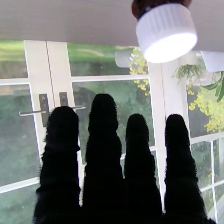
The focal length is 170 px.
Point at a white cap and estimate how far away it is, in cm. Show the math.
Pixel: (164, 32)
Endpoints: (138, 42), (194, 23)
Span in the image = √((194 - 138)² + (42 - 23)²) = 59 px
Real span ≈ 2.9 cm
Depth = focal length · real span / span in the image = 170 · 2.9 / 59 = 8.4 cm
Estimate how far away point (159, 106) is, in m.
0.50
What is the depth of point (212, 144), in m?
0.59
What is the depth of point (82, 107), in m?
0.40
